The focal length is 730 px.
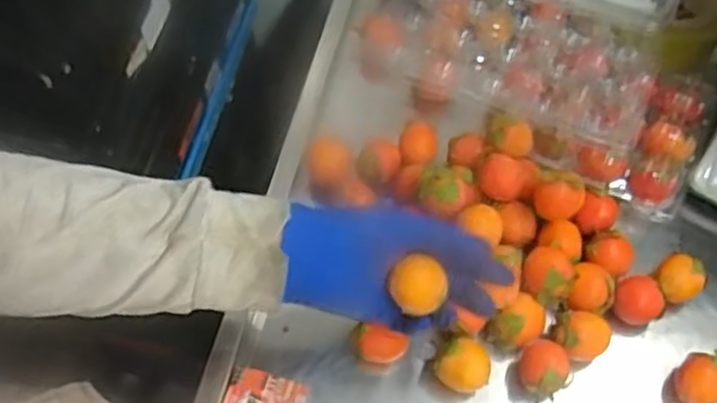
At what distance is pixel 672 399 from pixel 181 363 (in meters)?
0.73

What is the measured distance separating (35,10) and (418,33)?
0.32 metres

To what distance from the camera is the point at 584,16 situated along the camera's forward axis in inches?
26.66

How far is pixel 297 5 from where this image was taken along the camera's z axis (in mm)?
1064

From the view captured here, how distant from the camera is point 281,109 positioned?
116.4 centimetres

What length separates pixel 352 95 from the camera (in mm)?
746

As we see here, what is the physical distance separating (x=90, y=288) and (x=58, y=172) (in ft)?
0.23

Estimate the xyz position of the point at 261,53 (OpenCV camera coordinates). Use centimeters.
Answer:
(-14.6, -22.4, 112.7)

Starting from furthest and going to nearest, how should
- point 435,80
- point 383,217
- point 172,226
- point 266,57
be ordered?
point 266,57 → point 435,80 → point 383,217 → point 172,226

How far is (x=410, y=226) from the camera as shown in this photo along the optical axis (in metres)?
0.48

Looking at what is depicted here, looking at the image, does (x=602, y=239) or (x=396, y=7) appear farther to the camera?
(x=396, y=7)

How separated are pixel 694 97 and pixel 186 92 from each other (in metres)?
0.52

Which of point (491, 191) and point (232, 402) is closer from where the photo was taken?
point (232, 402)

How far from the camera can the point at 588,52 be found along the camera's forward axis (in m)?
0.66

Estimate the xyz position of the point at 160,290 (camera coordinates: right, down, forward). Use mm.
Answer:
(-115, 52, 430)

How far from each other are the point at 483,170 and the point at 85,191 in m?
0.32

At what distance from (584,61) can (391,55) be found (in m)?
0.17

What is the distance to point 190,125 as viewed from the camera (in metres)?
0.84

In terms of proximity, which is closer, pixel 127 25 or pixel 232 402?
pixel 232 402

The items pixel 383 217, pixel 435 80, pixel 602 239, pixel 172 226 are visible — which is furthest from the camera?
pixel 435 80

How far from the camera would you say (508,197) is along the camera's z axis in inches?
23.73

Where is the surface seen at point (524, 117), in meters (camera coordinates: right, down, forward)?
(0.141, -0.071, 0.619)

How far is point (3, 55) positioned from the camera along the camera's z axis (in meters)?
0.54
